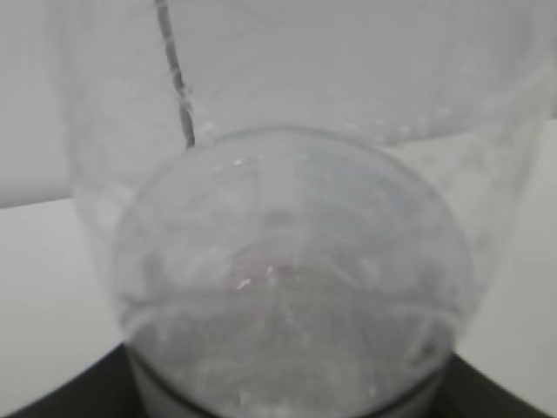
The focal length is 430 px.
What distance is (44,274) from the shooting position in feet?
0.905

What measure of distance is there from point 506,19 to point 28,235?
414 mm

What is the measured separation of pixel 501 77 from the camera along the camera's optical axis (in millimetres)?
390

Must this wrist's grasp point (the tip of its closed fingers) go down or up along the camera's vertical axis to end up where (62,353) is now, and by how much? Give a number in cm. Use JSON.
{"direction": "down", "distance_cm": 4.6}

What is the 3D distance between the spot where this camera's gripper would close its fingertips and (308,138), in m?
0.276

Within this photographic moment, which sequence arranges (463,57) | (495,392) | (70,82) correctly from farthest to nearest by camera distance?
1. (463,57)
2. (70,82)
3. (495,392)

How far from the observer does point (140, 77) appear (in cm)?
34.7

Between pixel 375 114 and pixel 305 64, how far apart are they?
0.080 m

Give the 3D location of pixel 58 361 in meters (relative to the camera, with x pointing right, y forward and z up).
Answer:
(-0.110, 0.216, -0.083)

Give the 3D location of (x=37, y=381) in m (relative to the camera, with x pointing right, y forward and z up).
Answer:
(-0.115, 0.207, -0.090)

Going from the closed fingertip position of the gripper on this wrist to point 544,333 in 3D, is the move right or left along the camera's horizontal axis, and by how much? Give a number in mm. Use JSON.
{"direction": "right", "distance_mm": 124}

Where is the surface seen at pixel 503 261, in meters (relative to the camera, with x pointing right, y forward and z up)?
(0.130, 0.250, -0.039)

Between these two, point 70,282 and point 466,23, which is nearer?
point 70,282

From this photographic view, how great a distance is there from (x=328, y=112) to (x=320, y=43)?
6.0 centimetres

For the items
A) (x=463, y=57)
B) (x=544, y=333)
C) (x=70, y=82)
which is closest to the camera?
(x=544, y=333)

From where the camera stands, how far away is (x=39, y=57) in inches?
12.33

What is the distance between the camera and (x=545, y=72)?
0.397 meters

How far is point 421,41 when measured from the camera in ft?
1.158

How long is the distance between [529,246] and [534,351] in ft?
0.262

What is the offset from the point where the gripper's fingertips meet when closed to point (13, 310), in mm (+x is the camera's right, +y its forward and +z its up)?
(-156, 130, -32)

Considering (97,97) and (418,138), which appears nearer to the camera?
(97,97)

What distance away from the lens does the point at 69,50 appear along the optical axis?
31.8 cm

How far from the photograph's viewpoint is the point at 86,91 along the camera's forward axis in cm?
33.6

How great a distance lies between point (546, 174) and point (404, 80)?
0.133 m

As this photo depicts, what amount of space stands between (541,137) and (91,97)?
0.380 m

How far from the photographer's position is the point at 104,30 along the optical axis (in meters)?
0.319

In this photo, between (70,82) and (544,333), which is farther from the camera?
(70,82)
